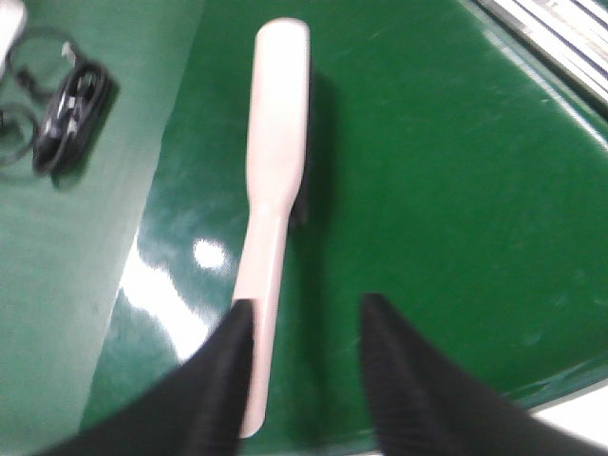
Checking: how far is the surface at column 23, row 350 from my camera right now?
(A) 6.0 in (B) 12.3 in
(B) 12.3 in
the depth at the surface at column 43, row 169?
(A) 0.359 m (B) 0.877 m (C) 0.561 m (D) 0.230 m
(A) 0.359 m
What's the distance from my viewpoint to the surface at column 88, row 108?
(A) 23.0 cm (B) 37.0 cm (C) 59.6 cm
(B) 37.0 cm
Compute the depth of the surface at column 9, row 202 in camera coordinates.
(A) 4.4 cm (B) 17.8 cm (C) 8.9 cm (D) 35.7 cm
(D) 35.7 cm
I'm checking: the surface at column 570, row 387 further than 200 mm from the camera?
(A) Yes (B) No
(A) Yes
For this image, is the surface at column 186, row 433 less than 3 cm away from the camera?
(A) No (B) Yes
(A) No
